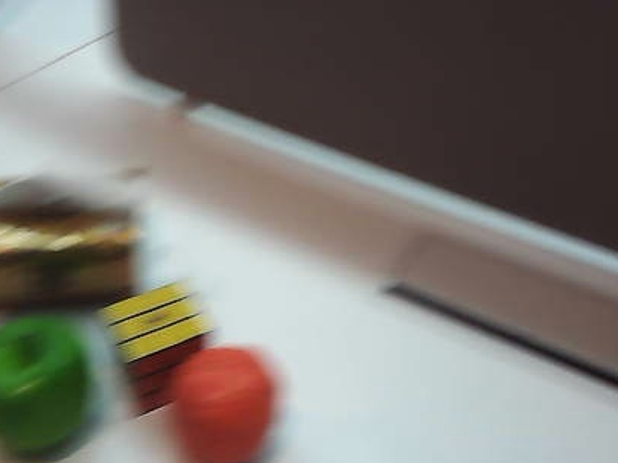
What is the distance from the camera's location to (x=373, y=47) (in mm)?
624

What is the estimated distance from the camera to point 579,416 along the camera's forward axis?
50.8cm

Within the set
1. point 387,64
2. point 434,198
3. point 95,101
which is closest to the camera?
point 387,64

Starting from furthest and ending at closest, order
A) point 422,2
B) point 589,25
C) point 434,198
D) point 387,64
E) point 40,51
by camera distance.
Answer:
1. point 40,51
2. point 434,198
3. point 387,64
4. point 422,2
5. point 589,25

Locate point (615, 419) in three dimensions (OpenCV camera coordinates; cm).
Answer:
(22.3, 13.7, 50.9)

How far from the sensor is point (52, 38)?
88.6 centimetres

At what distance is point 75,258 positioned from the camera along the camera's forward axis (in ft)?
1.715

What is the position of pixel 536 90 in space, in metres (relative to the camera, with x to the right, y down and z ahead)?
(0.183, -0.113, 0.575)

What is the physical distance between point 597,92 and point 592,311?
17.9 cm

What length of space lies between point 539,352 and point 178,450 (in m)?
0.290

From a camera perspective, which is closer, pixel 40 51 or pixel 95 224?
pixel 95 224

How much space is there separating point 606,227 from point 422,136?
0.583 feet

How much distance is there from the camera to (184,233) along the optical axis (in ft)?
2.053

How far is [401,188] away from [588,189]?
177mm

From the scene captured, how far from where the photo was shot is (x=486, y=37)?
0.571 m

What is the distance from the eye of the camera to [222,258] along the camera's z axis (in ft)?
1.985

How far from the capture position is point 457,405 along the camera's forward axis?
1.658ft

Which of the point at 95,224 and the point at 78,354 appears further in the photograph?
the point at 95,224

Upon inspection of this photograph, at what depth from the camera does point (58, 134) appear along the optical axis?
72.8cm

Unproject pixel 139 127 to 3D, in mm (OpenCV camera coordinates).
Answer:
(-183, -112, 749)

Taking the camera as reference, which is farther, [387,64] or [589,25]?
[387,64]

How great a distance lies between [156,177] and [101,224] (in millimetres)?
161

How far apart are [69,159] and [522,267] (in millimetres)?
451
